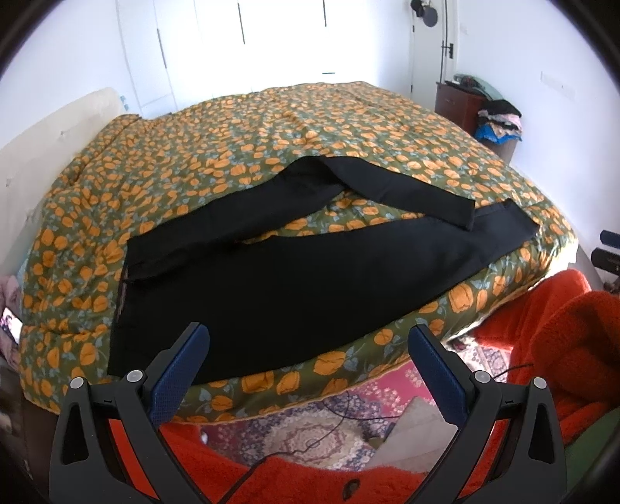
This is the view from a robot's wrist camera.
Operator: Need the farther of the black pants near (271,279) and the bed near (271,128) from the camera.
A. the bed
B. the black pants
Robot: A. the bed
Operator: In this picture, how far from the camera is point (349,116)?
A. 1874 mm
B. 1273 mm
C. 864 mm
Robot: C. 864 mm
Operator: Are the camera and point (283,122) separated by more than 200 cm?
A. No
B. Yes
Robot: A. No
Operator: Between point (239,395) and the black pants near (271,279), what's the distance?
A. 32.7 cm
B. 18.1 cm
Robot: B. 18.1 cm
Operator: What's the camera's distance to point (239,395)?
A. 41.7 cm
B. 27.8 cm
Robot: B. 27.8 cm
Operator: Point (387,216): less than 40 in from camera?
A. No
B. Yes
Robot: B. Yes
